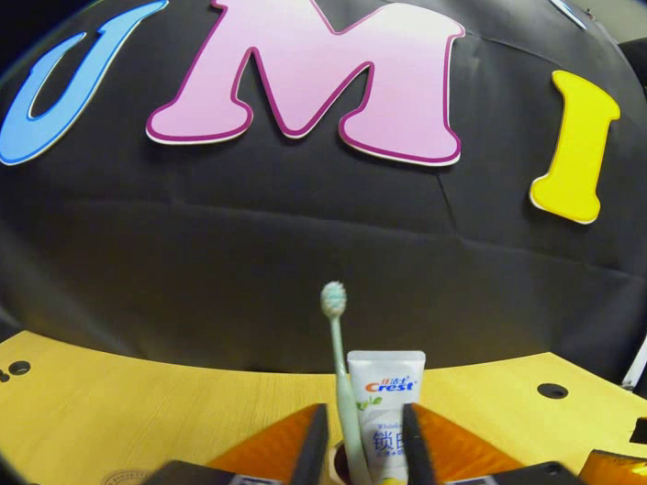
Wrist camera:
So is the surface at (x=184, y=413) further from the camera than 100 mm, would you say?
Yes.
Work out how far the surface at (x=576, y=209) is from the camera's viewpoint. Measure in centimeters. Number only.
33.1
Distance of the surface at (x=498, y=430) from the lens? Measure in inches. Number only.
8.4
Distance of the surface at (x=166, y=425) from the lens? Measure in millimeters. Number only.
228
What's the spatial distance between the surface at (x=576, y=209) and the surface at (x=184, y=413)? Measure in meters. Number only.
0.631
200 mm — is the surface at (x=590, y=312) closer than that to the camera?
No.
